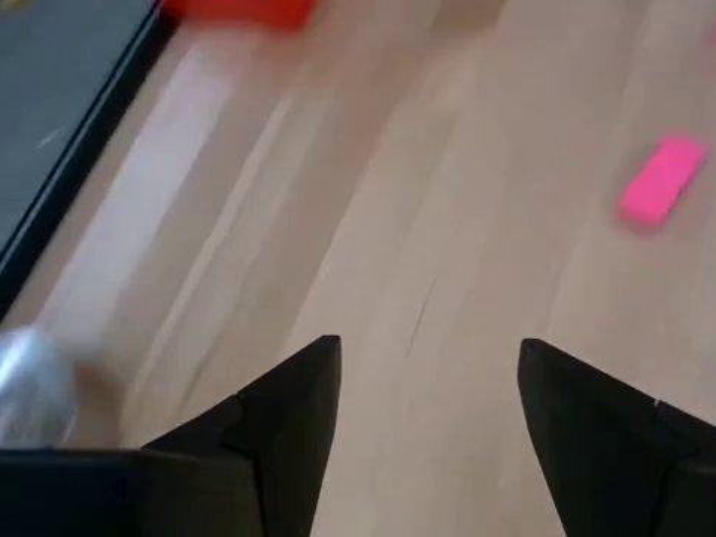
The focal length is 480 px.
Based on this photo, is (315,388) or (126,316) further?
(126,316)

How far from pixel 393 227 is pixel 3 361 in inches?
10.37

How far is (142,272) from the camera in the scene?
0.357m

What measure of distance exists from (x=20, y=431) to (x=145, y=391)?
2.66 inches

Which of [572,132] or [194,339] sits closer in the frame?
[572,132]

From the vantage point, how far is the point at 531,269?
0.263 m

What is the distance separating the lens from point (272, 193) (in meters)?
0.342

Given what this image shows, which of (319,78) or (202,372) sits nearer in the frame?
(202,372)

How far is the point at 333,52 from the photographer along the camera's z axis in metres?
0.370

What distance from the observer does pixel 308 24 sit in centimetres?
38.9

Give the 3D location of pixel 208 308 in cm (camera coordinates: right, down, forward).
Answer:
(-9.9, 2.6, 32.7)

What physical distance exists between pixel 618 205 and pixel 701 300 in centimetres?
6.5

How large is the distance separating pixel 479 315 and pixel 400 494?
0.103 meters

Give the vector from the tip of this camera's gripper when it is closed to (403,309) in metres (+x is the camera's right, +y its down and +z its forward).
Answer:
(0.011, 0.004, 0.172)

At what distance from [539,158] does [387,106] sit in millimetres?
112

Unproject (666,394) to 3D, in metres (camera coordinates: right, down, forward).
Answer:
(0.147, 0.060, 0.221)

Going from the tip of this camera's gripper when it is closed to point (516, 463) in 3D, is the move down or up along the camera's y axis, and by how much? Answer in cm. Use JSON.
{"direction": "down", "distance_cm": 7.6}

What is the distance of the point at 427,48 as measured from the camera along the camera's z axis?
0.341m

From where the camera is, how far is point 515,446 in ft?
0.774

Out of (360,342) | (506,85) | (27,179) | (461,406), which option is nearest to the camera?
(461,406)

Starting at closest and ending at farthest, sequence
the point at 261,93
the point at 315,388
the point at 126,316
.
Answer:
1. the point at 315,388
2. the point at 126,316
3. the point at 261,93

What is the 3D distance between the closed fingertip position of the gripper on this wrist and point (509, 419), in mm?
156

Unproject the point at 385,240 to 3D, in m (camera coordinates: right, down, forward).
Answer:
(0.017, -0.017, 0.300)

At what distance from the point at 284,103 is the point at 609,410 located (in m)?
0.345

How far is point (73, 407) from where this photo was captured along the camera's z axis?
29.5 cm

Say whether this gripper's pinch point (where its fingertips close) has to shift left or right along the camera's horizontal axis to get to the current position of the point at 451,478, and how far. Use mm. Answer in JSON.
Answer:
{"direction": "right", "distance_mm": 31}

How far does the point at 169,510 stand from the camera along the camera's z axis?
0.039m
